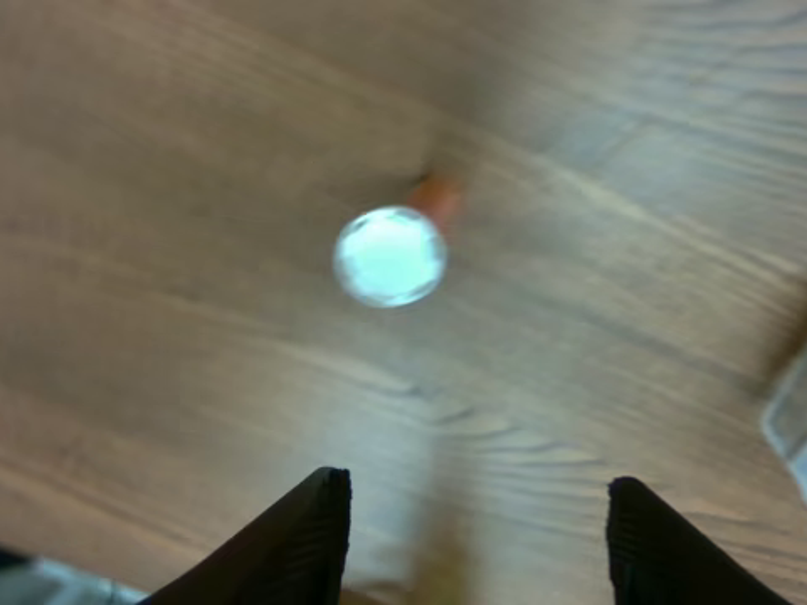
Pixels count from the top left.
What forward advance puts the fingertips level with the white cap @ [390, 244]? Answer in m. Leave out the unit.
0.100

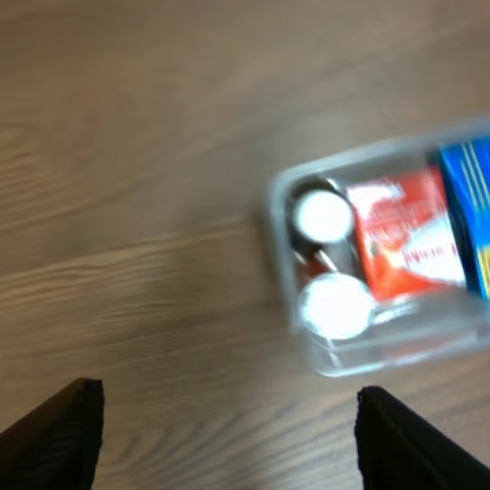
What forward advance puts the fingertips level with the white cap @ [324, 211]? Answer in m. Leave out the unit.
0.161

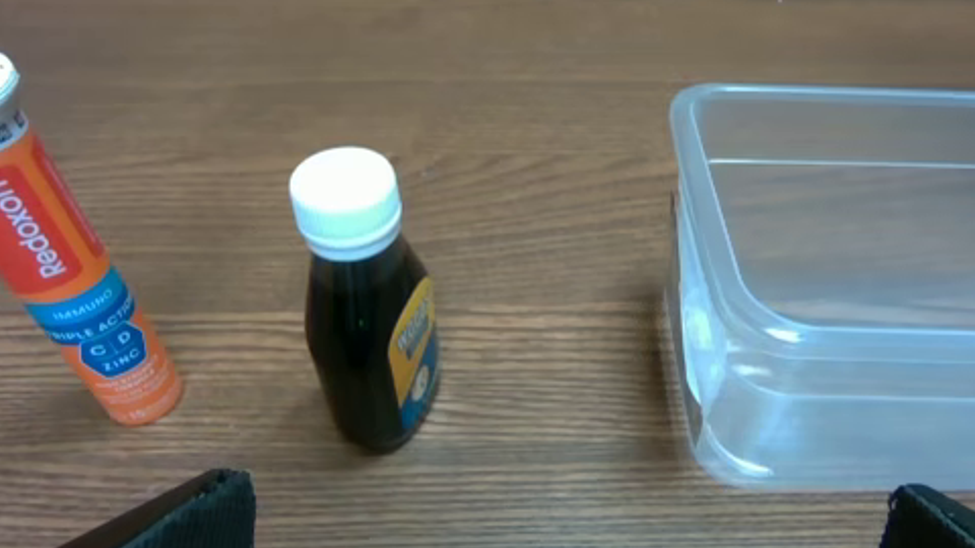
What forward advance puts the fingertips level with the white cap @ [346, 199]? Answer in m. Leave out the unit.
0.100

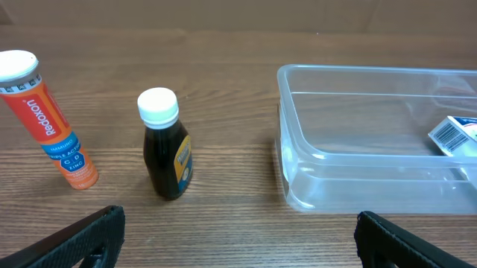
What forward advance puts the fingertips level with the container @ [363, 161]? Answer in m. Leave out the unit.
0.076

